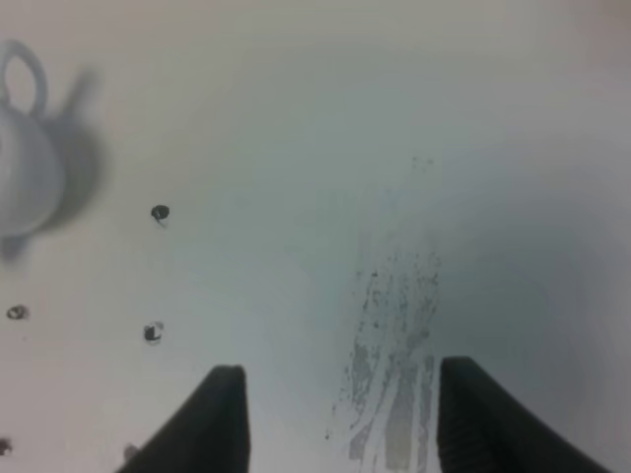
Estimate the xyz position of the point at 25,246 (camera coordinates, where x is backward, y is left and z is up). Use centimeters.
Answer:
(-35.5, 17.1, -0.3)

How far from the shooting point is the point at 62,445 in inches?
13.06

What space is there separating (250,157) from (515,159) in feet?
0.52

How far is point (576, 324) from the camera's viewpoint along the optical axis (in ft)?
1.11

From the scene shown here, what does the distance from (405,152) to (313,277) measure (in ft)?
0.31

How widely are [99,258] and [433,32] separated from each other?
248 mm

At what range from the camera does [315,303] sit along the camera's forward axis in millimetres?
344

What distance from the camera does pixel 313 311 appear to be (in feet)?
1.13

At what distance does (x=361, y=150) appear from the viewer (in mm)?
363

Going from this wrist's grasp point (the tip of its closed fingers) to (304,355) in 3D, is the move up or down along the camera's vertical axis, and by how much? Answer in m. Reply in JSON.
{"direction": "down", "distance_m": 0.034}

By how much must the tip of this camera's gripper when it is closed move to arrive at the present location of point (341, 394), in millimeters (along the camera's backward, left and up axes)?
(-214, -10, -55)

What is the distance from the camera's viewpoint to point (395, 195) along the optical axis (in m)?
0.36

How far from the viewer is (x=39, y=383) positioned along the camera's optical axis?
33.9 centimetres

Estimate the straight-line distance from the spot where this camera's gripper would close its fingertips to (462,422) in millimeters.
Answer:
25

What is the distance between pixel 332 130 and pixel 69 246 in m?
0.17

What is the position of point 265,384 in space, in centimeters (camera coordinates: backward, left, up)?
(-33.5, 2.8, -8.1)

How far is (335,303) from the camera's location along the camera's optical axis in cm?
34.4

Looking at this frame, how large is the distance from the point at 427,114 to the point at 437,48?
0.04 m

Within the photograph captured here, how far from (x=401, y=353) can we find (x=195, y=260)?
13.1 cm

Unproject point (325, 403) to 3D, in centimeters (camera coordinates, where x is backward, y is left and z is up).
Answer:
(-33.3, -0.6, -9.1)

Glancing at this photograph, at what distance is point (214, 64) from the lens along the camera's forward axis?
14.81 inches

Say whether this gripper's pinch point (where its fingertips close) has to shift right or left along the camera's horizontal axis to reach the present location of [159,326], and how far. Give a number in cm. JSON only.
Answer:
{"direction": "left", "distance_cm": 9.4}
